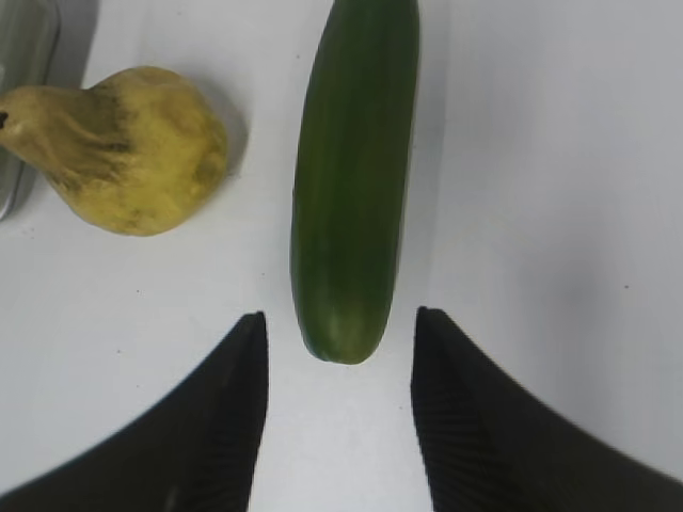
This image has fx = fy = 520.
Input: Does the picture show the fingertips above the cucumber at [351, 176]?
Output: nope
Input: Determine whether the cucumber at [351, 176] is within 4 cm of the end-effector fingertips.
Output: nope
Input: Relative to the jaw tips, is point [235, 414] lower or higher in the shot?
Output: lower
